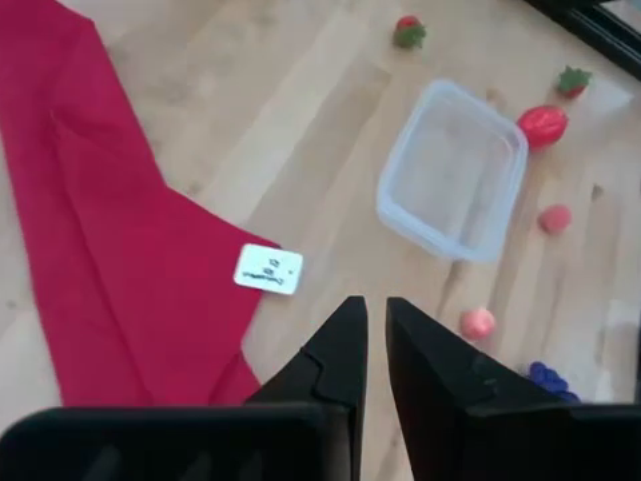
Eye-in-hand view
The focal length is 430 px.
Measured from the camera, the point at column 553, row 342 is 0.414 m away.
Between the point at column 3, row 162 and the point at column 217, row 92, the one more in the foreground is the point at column 3, row 162.
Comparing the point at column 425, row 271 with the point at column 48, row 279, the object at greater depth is the point at column 425, row 271.
